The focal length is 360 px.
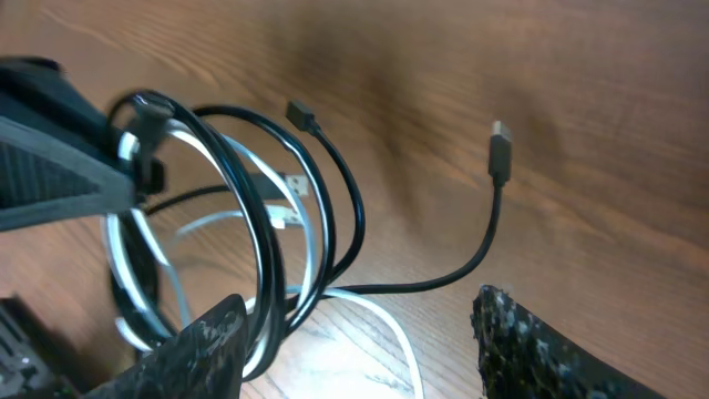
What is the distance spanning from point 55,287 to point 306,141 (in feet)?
1.305

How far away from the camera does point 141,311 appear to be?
0.523ft

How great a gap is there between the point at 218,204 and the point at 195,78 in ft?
0.595

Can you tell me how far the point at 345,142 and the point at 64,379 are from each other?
0.412 m

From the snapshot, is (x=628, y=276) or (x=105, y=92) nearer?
(x=628, y=276)

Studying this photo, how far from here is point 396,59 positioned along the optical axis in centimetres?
37.3

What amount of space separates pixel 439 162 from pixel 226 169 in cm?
24.5

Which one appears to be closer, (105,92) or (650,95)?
(650,95)

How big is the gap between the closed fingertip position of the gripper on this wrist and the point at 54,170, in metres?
0.128

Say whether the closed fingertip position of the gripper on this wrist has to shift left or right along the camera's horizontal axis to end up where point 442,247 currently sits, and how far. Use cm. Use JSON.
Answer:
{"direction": "right", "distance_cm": 8.0}

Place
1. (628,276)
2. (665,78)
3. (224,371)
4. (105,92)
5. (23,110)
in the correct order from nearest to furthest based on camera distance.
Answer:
(224,371)
(23,110)
(628,276)
(665,78)
(105,92)

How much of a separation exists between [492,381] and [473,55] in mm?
329

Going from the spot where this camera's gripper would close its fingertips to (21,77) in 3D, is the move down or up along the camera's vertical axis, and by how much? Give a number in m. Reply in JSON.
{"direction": "up", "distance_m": 0.084}

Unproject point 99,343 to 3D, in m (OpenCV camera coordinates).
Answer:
(-0.303, 0.174, 0.427)

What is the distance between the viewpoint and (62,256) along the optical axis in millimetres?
481

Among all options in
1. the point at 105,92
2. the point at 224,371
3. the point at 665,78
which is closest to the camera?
the point at 224,371

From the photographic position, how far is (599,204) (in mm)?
282

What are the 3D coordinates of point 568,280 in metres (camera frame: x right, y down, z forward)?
(0.169, 0.064, 0.278)

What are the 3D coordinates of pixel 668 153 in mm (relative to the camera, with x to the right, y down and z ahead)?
(244, -34, 274)

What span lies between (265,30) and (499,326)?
457 millimetres

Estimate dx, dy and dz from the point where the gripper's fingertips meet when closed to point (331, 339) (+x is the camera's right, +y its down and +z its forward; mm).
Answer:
(-18, 96, 237)

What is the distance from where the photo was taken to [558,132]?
30.4 centimetres

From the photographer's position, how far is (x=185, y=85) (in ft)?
1.545

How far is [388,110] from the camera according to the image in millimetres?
363

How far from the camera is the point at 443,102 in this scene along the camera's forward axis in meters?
0.345

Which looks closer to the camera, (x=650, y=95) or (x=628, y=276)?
(x=628, y=276)

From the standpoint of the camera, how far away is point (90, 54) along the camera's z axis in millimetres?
561
